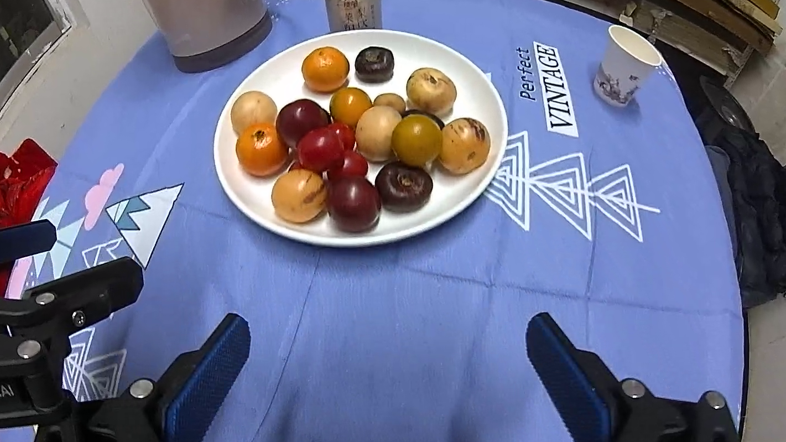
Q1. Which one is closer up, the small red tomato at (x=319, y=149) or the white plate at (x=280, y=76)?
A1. the small red tomato

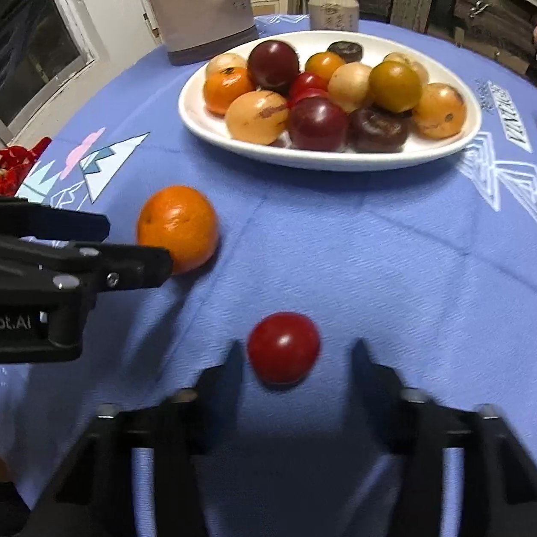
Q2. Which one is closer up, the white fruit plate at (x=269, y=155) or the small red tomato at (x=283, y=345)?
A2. the small red tomato

